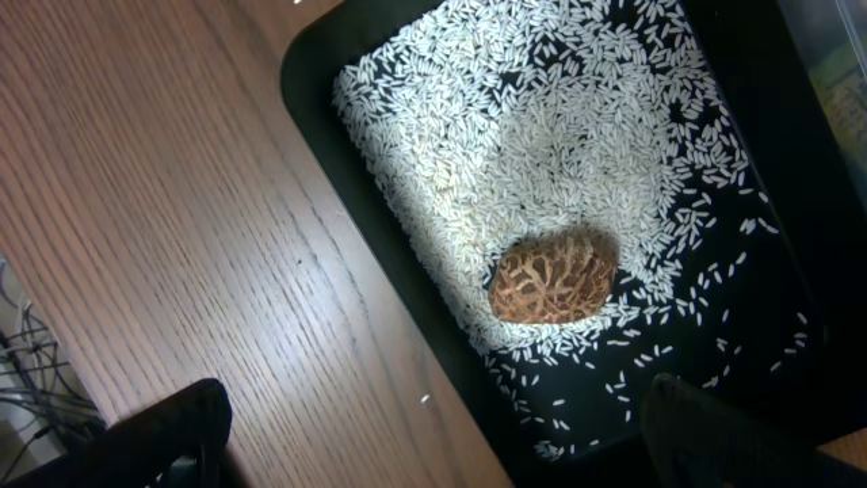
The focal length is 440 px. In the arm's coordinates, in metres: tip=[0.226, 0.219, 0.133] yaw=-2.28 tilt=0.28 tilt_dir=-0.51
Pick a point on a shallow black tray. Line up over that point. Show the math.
Shallow black tray: at (808, 401)
Spot straight below the gripper: (450, 262)
Gap right in the picture ≈ 0.184 m
Gap up in the picture ≈ -0.067 m
Picture right, in the arm's axes = (cos(yaw), sin(yaw)) = (cos(-2.28), sin(-2.28)) = (-0.651, -0.759)
Picture up, in the arm's axes = (-sin(yaw), cos(yaw)) = (0.759, -0.651)
Move = gap right × picture right + gap up × picture up = 0.184 × (-0.651, -0.759) + (-0.067) × (0.759, -0.651) = (-0.171, -0.096) m
New position = tip + move = (0.226, 0.219) + (-0.171, -0.096) = (0.055, 0.123) m
Distance to move = √((-0.171)² + (-0.096)²) = 0.196 m
Lined up before the move (within 0.02 m)? 0.196 ≥ 0.02, so no
